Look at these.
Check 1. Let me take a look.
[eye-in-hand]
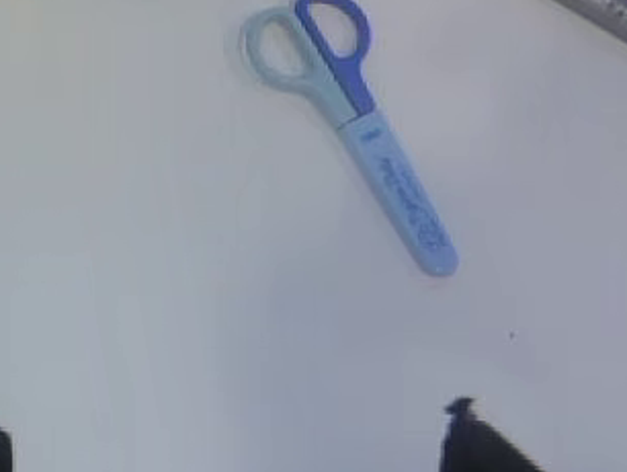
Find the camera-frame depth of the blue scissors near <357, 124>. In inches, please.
About 15.3 inches

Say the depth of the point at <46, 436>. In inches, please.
About 13.1 inches

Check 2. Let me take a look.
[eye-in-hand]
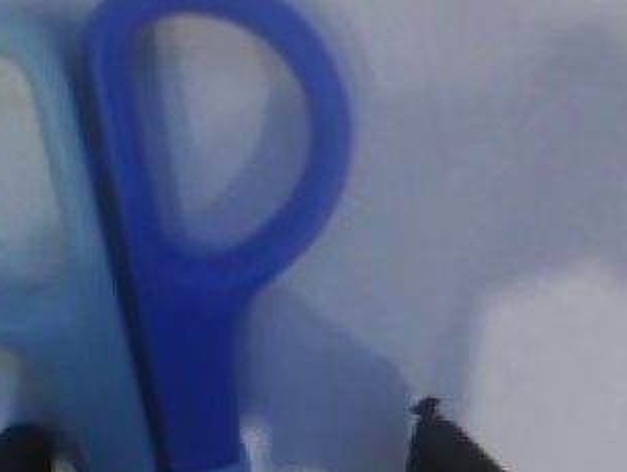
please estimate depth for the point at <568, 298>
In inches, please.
About 4.9 inches

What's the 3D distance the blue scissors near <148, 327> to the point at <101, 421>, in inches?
About 0.5 inches

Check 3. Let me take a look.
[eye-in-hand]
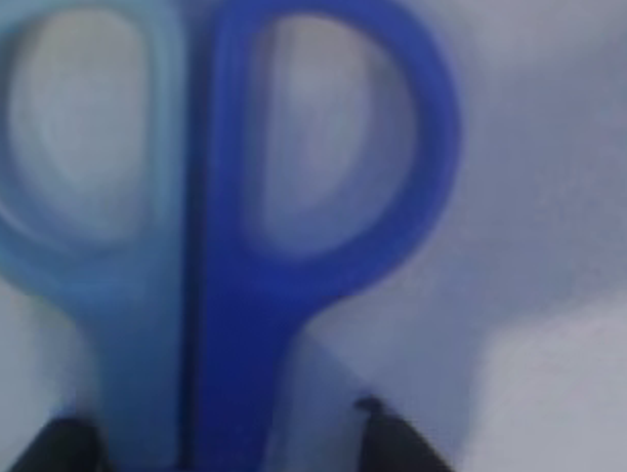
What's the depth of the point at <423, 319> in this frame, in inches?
About 4.2 inches

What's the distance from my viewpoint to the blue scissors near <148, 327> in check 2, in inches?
About 4.2 inches

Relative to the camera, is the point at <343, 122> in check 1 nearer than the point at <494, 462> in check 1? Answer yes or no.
No

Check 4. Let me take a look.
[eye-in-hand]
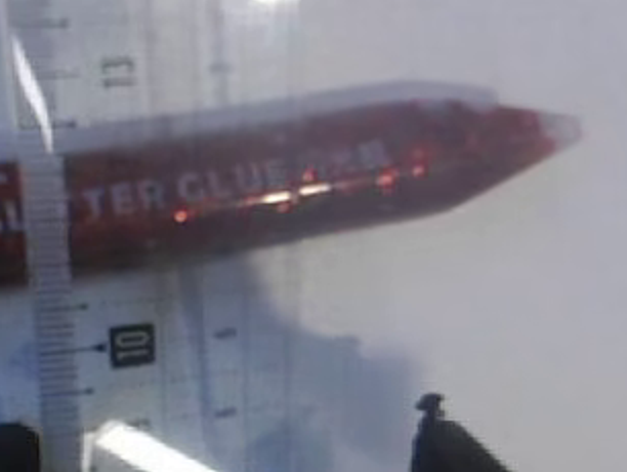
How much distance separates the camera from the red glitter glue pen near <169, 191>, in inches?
About 4.1 inches

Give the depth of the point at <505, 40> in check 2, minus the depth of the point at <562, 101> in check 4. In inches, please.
-0.8 inches

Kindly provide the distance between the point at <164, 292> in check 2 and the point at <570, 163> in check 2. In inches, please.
About 1.9 inches

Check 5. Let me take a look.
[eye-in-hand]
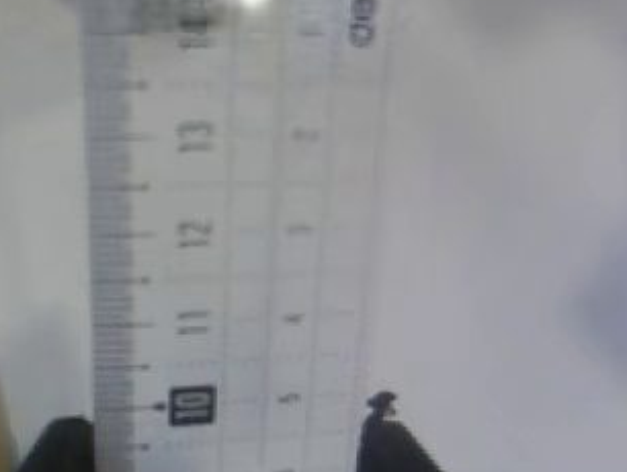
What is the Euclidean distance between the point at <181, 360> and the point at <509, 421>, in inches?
About 7.5 inches

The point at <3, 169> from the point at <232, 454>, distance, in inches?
About 7.7 inches

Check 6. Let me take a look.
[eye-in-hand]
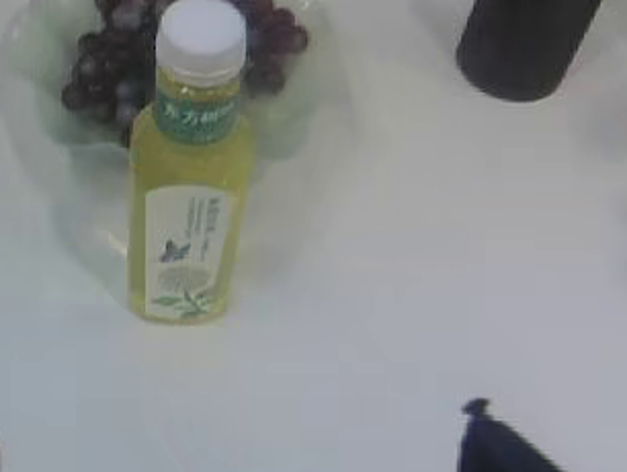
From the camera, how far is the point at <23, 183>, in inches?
About 24.8 inches

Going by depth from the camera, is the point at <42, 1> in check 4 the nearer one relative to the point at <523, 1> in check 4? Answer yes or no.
Yes

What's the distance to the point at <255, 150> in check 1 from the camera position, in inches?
About 15.0 inches

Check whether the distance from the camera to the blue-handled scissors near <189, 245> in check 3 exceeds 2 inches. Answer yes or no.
Yes

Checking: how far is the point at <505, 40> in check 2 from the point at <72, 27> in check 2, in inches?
About 1.8 inches

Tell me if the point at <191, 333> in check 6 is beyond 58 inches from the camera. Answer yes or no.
No

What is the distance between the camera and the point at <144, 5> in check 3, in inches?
About 3.4 inches

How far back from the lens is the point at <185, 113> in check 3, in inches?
About 3.6 inches

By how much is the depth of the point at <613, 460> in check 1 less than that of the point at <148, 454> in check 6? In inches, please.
5.7 inches

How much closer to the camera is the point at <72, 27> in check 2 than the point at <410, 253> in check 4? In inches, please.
1.2 inches

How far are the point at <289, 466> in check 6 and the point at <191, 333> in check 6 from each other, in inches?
About 3.8 inches

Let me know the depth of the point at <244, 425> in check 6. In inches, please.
About 21.9 inches

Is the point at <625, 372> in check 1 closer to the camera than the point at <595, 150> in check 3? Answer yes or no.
No

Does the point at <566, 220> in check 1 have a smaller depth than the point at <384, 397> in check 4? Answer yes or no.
No

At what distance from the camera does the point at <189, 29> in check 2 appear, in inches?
About 4.1 inches

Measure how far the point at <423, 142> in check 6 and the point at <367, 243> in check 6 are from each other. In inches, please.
About 3.9 inches

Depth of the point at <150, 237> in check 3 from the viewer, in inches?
About 3.8 inches

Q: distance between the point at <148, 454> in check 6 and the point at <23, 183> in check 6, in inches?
About 8.0 inches

